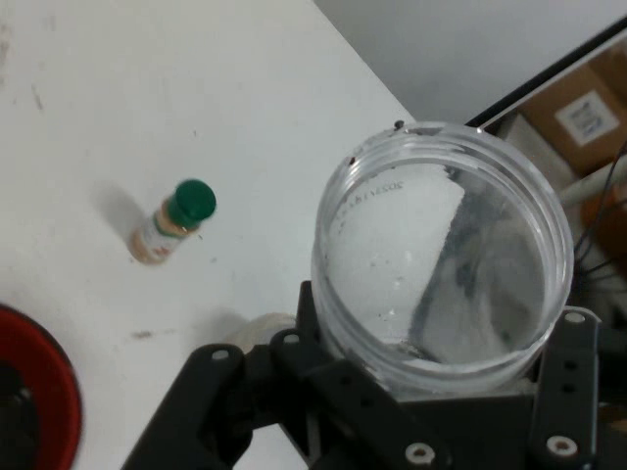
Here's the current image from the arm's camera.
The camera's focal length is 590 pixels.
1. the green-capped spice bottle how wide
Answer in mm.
About 31 mm
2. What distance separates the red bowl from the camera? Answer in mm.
About 406 mm
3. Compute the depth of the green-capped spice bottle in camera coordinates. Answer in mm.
About 470 mm
